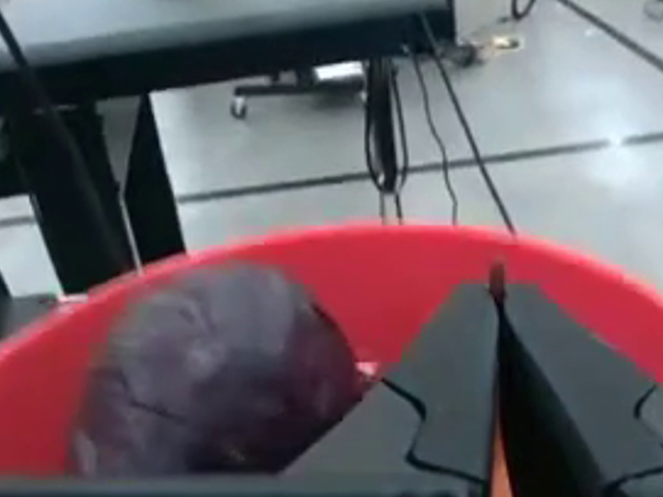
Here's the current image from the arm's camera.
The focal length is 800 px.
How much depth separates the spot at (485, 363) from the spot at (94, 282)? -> 0.74 metres.
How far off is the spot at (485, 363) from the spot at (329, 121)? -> 2.87 metres.
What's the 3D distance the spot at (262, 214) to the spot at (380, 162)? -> 1.12 metres.
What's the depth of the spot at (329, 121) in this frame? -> 2.91 metres.
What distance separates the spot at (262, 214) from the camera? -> 2.32 metres.
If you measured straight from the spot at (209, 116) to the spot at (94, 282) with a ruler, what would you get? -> 2.38 metres.
